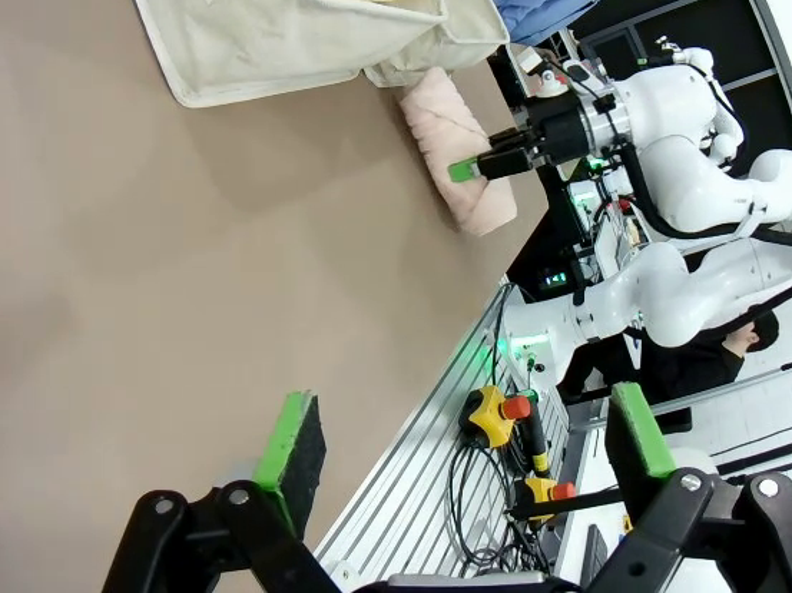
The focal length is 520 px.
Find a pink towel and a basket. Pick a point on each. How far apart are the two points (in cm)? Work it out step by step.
Pink towel: at (456, 149), depth ≈ 62.4 cm
Basket: at (245, 26), depth ≈ 30.3 cm
Difference in the image plane ≈ 14.1 cm
Depth difference = 62.4 − 30.3 = 32.1 cm
Total distance = √(difference in the image plane² + depth difference²) = √(14.1² + 32.1²) = 35.1 cm
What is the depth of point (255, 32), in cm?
30.5
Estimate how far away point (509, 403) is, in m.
0.818
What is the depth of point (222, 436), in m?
0.290
